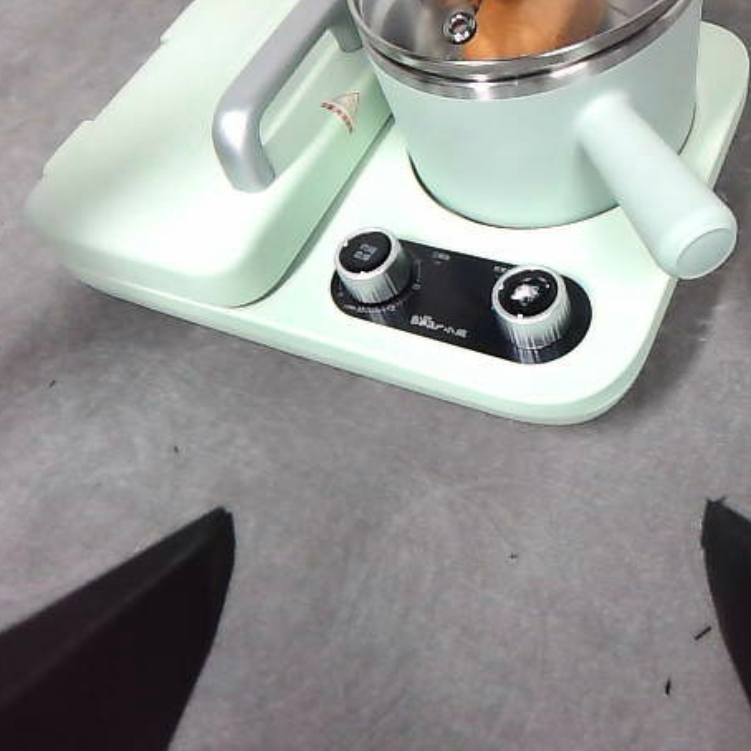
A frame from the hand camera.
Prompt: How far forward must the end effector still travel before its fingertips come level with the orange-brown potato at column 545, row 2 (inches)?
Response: 10.3 in.

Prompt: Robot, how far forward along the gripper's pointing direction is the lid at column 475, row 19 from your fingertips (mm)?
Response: 266 mm.

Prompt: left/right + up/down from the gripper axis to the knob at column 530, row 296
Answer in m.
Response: 0.028 m to the right and 0.023 m down.

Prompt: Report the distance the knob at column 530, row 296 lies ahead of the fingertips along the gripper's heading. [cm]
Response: 20.8 cm.

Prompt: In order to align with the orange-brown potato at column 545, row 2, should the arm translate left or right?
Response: Right.

